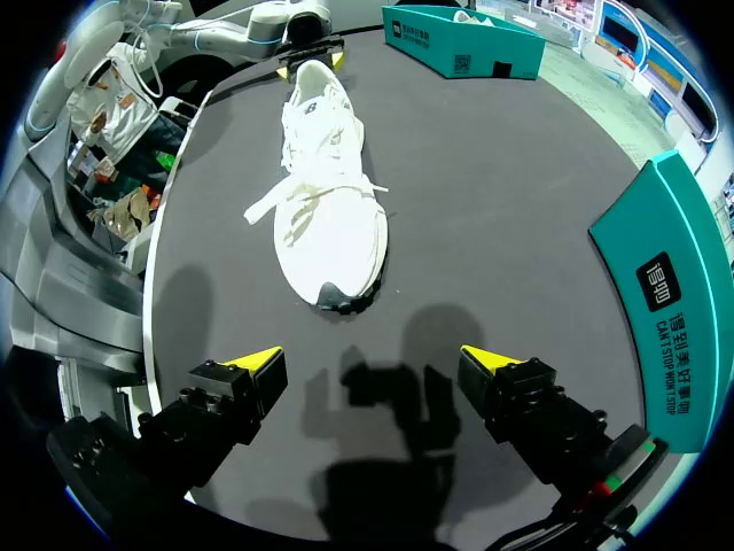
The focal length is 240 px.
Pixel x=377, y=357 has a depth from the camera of 7.9 inches.
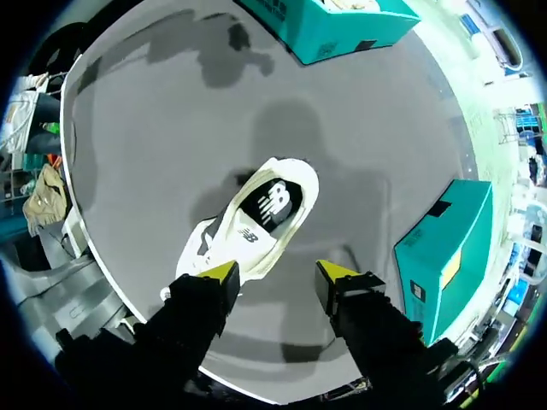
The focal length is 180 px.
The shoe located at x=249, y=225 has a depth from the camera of 7.7 inches.
